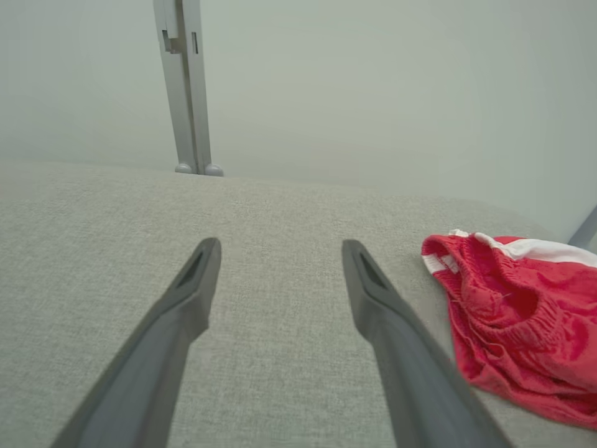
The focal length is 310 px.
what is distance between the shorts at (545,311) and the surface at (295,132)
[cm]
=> Approx. 54.6 cm
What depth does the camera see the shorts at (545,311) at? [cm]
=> Approx. 19.1 cm
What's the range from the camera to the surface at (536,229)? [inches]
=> Approx. 15.2 in
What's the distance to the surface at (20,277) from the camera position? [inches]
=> Approx. 8.6 in
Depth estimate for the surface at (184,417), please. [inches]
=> Approx. 6.4 in
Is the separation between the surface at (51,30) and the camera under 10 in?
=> No
